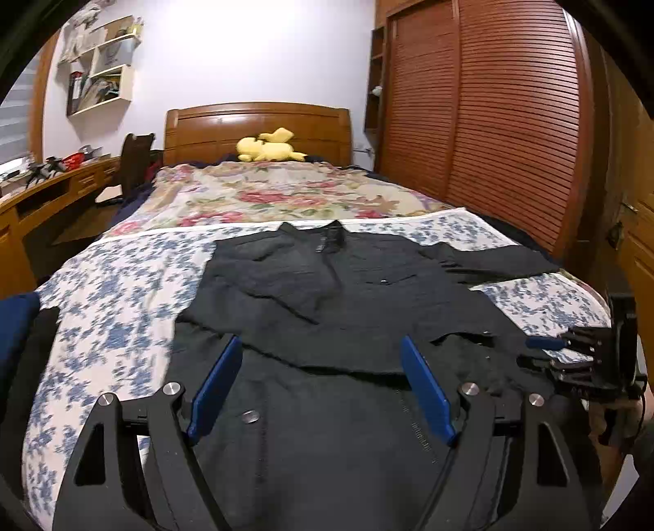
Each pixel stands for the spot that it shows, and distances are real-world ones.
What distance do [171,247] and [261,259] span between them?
0.238 meters

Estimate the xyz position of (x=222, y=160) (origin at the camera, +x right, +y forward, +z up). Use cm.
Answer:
(-63.0, 140.7, 73.2)

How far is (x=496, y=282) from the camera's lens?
0.482 metres

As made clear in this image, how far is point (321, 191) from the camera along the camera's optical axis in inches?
44.14

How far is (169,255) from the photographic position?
0.486 metres

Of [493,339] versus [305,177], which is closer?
[493,339]

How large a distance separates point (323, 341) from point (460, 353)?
187 mm

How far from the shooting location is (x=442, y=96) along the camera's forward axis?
3.097ft

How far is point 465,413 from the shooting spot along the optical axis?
6.3 centimetres

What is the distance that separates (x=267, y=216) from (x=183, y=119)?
1.380 meters

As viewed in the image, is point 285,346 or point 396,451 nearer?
point 396,451

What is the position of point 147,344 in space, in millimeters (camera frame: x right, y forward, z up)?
(-236, 275, -93)

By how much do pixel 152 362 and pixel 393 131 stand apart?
1738 mm

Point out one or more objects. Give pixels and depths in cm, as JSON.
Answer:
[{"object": "blue-flowered sheet", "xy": [114, 306], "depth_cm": 32.2}, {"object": "large dark grey jacket", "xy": [327, 294], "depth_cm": 40.8}, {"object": "louvred wardrobe", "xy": [490, 122], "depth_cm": 73.6}, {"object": "rose-patterned bedspread", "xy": [278, 196], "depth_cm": 100.4}, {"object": "yellow plush toy", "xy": [269, 148], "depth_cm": 147.9}]

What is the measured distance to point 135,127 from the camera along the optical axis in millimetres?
1253

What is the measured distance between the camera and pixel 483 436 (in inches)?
1.95

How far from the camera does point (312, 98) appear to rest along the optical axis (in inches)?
63.13

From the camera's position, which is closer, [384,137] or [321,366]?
[321,366]
